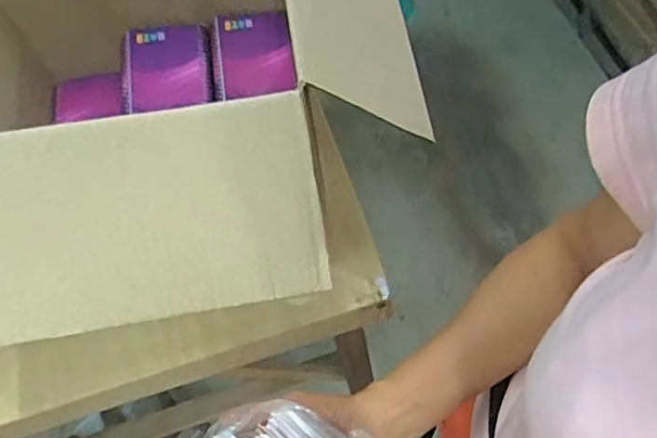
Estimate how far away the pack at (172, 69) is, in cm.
61.1
